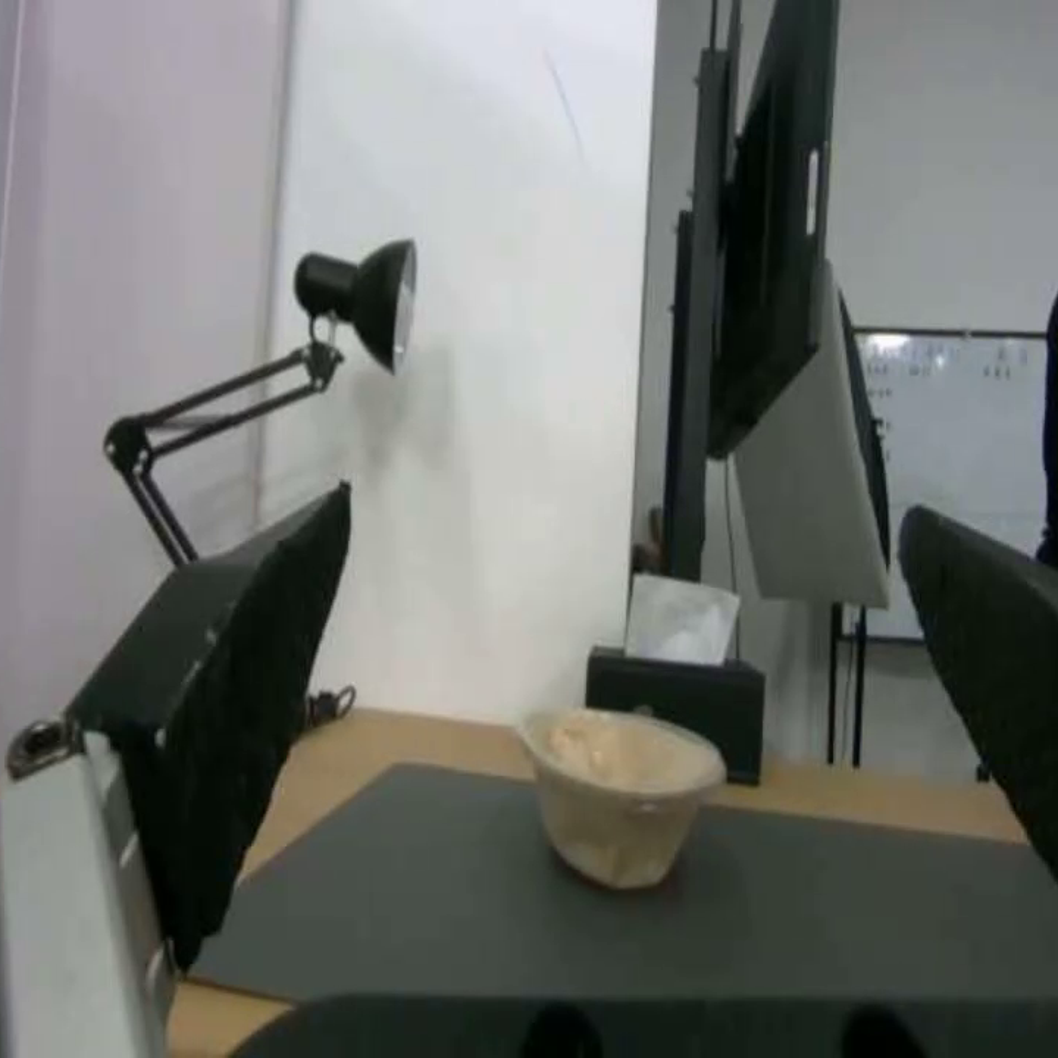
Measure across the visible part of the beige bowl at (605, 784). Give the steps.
Physical size ≈ 14.2 cm
Opposite edges: (519, 732), (687, 833)
Size in pixels = √((687 - 519)² + (833 - 732)²) = 196 px
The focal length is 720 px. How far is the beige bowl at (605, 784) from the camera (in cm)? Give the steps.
Depth = focal length · physical size / size in pixels = 720 · 14.2 / 196 = 52.2 cm
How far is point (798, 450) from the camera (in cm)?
196.8
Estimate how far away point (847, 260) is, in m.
2.91
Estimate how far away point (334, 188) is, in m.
1.03
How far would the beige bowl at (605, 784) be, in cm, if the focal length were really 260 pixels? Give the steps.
Depth = focal length · physical size / size in pixels = 260 · 14.2 / 196 = 18.8 cm
